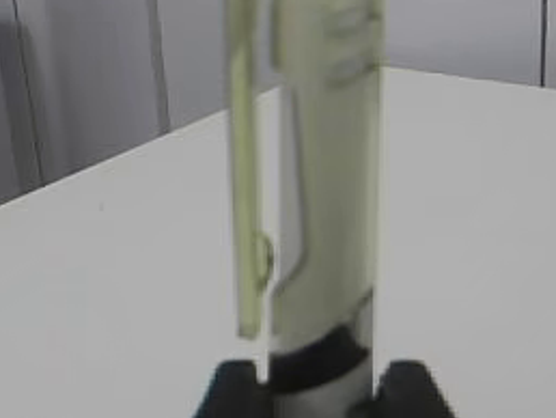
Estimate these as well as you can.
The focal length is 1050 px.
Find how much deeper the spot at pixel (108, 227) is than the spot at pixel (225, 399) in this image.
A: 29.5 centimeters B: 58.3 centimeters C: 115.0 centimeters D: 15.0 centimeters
B: 58.3 centimeters

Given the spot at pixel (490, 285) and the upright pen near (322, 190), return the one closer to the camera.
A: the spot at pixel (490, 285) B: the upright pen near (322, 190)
B: the upright pen near (322, 190)

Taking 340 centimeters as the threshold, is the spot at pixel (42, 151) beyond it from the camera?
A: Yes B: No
B: No

